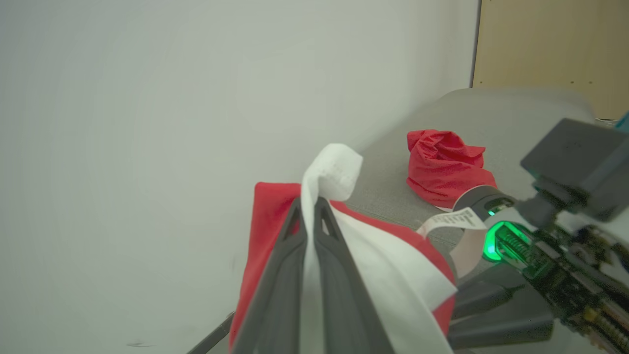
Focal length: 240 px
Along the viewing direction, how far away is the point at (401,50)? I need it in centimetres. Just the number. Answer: 100.1
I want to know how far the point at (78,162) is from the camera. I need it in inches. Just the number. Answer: 14.9
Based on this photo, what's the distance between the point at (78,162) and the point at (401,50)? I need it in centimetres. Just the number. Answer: 112.5
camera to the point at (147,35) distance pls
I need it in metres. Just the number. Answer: 0.391
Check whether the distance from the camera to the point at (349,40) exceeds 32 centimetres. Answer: Yes
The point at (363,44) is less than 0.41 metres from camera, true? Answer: No
